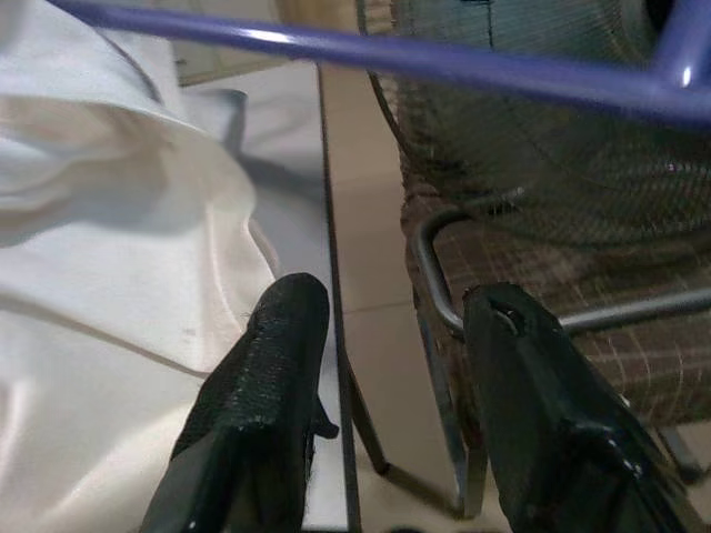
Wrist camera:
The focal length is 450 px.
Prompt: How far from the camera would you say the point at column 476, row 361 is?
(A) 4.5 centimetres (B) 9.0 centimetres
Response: B

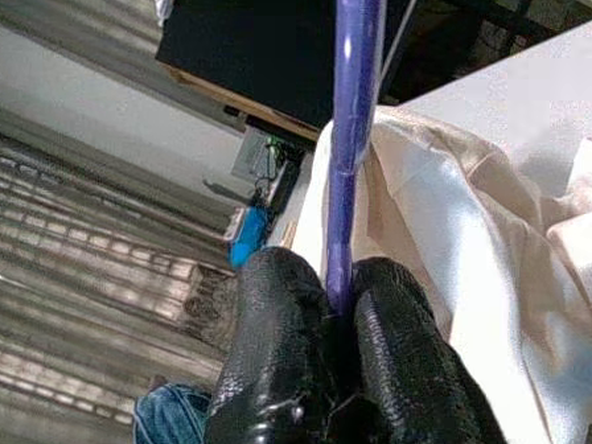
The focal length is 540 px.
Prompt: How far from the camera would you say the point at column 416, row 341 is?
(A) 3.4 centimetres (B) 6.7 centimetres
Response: B

